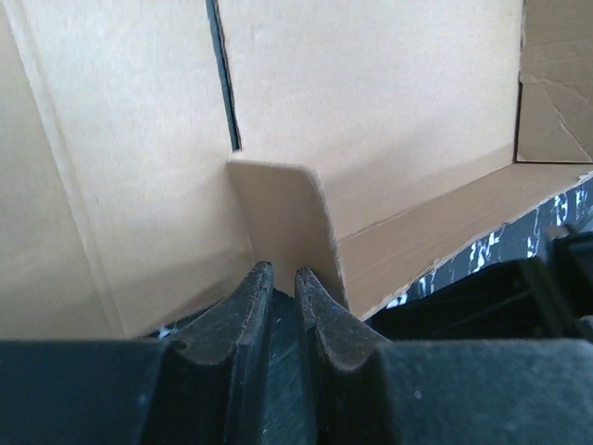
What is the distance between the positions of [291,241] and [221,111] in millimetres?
58

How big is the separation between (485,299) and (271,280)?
112 mm

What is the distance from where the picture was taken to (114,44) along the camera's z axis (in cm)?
12.8

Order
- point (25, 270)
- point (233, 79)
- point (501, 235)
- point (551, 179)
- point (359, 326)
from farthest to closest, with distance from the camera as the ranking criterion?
point (501, 235)
point (551, 179)
point (233, 79)
point (25, 270)
point (359, 326)

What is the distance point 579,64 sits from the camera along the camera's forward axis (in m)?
0.27

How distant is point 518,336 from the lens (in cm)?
17.2

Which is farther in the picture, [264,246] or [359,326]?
[264,246]

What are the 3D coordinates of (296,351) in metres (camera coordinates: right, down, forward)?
(0.000, 0.069, 0.213)

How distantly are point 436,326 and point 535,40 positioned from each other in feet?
0.75

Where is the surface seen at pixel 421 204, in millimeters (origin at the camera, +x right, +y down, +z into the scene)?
(77, -11, 249)

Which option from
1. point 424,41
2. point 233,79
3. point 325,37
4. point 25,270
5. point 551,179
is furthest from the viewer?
point 551,179

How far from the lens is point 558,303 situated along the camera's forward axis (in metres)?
0.16

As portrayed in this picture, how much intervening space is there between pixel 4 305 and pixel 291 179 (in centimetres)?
9.8

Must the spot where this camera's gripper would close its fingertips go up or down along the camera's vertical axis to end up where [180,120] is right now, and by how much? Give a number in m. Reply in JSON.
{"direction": "up", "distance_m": 0.057}

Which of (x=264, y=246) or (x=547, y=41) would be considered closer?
(x=264, y=246)

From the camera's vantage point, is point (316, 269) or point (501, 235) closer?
point (316, 269)

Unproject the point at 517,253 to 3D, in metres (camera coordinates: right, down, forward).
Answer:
(0.198, 0.028, 0.361)

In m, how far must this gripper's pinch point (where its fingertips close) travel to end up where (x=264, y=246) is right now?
0.02

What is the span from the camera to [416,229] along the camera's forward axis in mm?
219

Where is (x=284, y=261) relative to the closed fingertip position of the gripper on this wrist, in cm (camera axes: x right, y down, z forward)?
(0.1, -0.4, 0.6)

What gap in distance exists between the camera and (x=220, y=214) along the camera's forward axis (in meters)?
0.16

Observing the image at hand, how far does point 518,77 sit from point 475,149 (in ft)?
0.24

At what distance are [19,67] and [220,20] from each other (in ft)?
0.23

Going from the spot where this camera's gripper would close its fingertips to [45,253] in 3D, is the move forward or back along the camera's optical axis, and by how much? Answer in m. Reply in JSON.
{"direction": "back", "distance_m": 0.024}

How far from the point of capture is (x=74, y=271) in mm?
131

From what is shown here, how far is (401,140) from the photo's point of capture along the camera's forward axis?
229 mm

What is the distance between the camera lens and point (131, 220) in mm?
140
